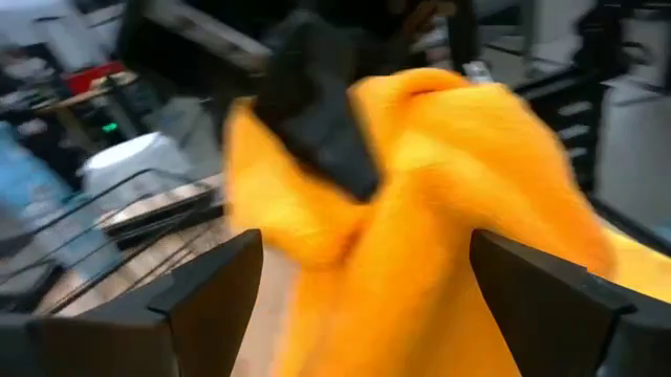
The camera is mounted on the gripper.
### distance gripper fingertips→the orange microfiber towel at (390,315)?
roughly 2.1 cm

